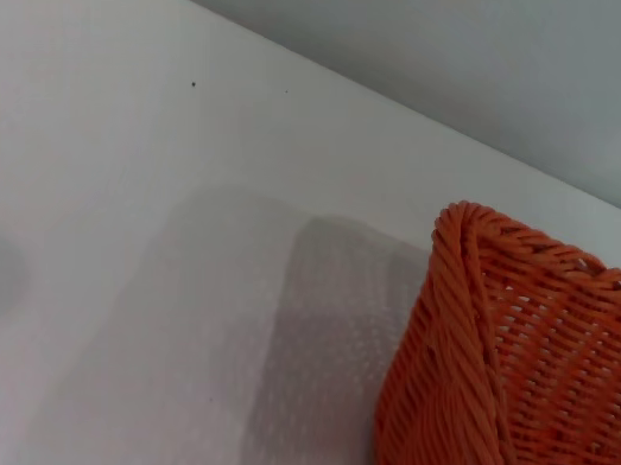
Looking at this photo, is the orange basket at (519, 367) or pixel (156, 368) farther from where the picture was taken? The orange basket at (519, 367), by depth.
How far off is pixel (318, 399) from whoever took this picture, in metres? Its depth is about 0.289 m.
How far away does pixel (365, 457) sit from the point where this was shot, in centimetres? It's about 28.7 cm away.
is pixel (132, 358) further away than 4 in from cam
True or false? true
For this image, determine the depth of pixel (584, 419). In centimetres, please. 32.2 cm, roughly.
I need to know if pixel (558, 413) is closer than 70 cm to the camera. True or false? true
